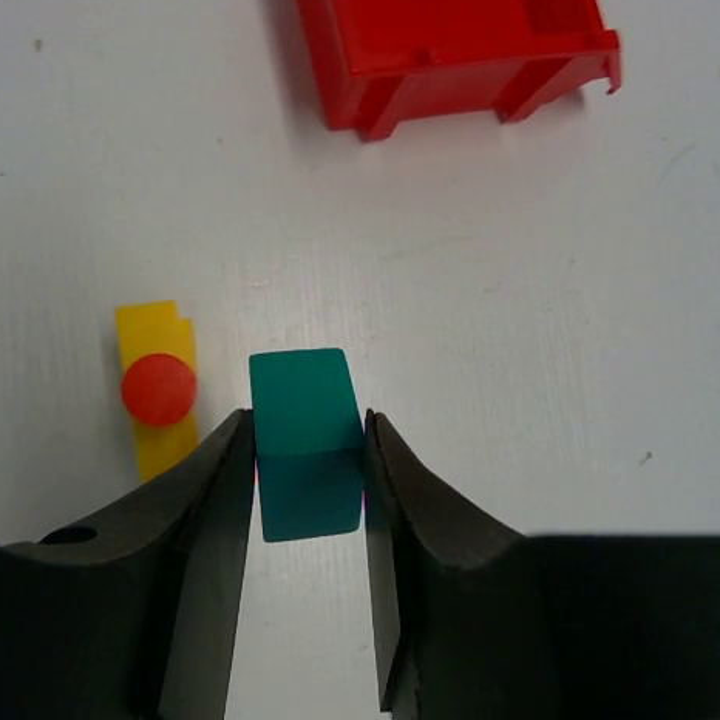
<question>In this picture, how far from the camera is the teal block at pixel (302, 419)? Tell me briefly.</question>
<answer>I'd estimate 14.1 centimetres.</answer>
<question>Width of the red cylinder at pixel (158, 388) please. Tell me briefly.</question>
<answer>That'd be about 2.4 centimetres.</answer>
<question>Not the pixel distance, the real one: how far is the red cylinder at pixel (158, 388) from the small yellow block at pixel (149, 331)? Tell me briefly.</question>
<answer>Best guess: 5.9 centimetres.</answer>
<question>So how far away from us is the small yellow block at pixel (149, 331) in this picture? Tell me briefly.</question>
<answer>24.6 centimetres from the camera.</answer>
